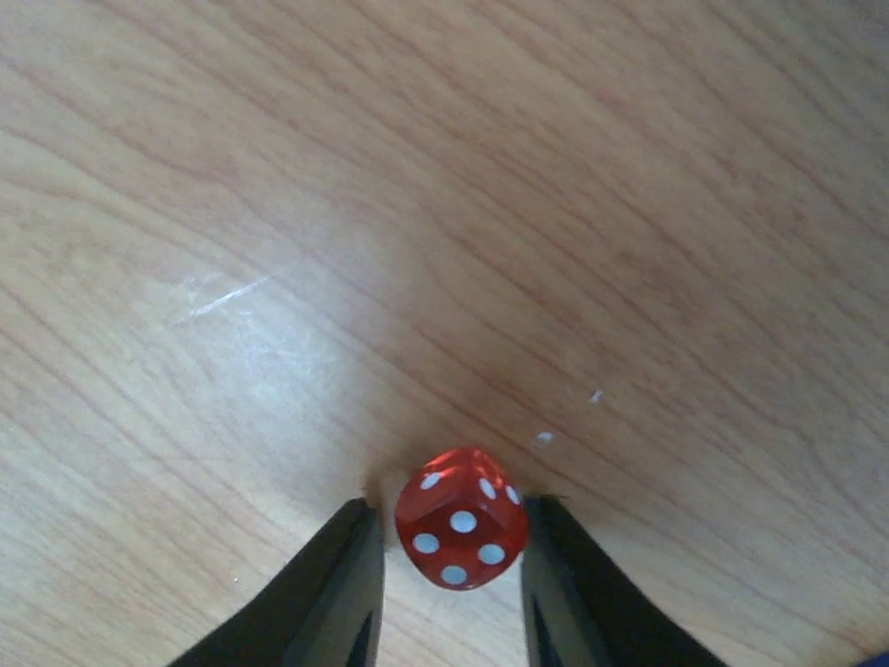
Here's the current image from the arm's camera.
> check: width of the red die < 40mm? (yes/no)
yes
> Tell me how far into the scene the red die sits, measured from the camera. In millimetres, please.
80
